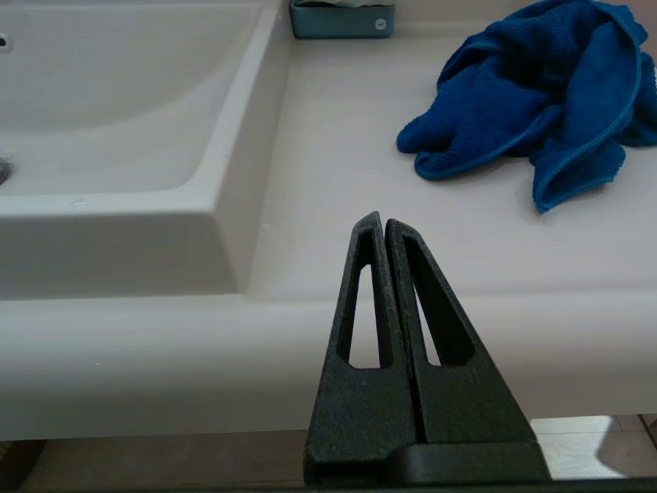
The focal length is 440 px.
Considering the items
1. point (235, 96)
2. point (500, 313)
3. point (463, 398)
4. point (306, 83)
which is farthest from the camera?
point (306, 83)

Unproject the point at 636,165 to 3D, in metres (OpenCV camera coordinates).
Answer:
(0.217, -0.057, 0.297)

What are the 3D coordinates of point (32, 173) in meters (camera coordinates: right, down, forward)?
(-0.285, -0.070, 0.442)

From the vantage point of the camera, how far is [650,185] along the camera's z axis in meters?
0.280

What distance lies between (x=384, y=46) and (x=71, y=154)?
34.7cm

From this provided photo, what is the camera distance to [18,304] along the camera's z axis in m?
0.224

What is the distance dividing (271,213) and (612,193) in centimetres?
22.2

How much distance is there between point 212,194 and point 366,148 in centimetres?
16.1

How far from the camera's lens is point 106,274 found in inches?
8.50

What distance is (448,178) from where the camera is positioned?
30.2cm

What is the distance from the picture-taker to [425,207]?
28.0cm

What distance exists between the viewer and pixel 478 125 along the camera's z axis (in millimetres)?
300

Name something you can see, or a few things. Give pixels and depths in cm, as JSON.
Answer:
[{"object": "crumpled royal-blue towel", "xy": [532, 116], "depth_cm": 31.0}, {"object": "counter", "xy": [340, 171], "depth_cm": 31.3}, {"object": "sink basin", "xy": [87, 103], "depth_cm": 47.3}]

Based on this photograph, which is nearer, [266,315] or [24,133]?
[266,315]

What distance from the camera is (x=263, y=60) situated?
1.142 ft

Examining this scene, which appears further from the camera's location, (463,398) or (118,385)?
(118,385)

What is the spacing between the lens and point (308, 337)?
0.672ft

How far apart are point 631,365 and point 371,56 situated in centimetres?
38.1
